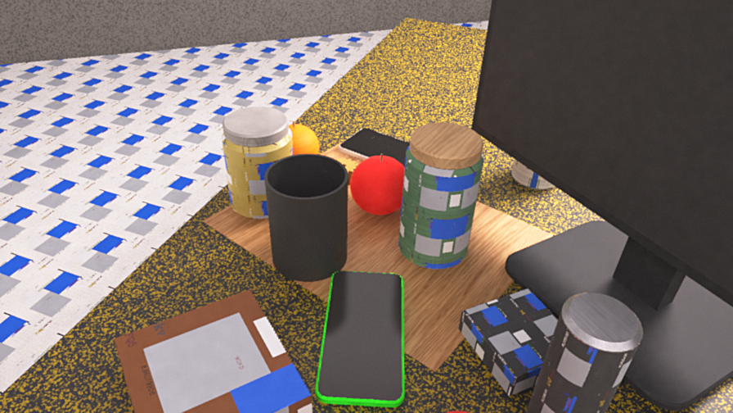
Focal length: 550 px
Input: How far is the box at pixel 510,338 from me, looking through this camera?
A) 24.8 centimeters
B) 12.4 centimeters
C) 98.0 centimeters
D) 49.3 centimeters
Output: D
Input: What's the distance to the phone at pixel 363,341 from the camera position?
A) 50.8 centimeters
B) 210.9 centimeters
C) 103.5 centimeters
Output: A
Input: What's the z-distance of pixel 665,253 from the camera?
A) 8.5 centimeters
B) 15.5 centimeters
C) 50.9 centimeters
D) 28.1 centimeters
Output: C
Input: From this vantage point, how far off is the mug at pixel 308,221?
A) 9.2 centimeters
B) 29.7 centimeters
C) 53.2 centimeters
D) 16.6 centimeters
Output: C
